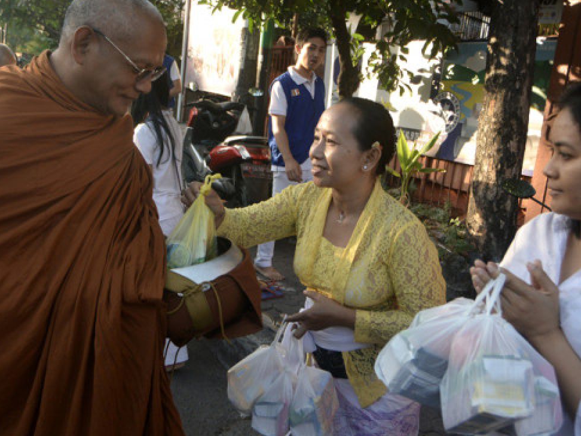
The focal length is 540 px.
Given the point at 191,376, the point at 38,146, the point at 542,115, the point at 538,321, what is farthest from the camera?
the point at 542,115

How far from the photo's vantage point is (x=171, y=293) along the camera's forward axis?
1.80 metres

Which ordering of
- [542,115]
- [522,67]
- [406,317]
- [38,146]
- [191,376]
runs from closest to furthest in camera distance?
[38,146] < [406,317] < [191,376] < [522,67] < [542,115]

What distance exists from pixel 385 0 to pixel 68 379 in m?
4.32

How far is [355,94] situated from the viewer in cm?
828

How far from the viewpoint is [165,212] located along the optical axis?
3.52 m

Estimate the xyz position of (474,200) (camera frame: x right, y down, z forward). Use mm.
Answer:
(1760, -166, 5166)

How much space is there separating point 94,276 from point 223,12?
1168cm

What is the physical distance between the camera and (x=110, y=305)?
5.38ft

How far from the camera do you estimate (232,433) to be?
10.4 feet

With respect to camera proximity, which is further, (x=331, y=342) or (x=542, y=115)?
(x=542, y=115)

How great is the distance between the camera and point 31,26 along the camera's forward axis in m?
21.8

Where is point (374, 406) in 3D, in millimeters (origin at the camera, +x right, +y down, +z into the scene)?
(321, 720, 2079)

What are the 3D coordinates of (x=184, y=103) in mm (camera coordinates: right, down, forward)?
(-1464, -1586, 7580)

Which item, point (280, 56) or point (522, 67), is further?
point (280, 56)

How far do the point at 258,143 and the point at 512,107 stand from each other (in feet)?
10.0

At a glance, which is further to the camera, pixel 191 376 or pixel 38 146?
pixel 191 376

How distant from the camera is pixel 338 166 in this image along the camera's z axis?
2141 millimetres

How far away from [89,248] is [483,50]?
6.47 metres

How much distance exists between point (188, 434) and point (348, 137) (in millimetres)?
2019

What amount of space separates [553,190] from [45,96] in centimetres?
154

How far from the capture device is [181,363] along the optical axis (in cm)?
369

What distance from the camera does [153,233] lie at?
72.3 inches
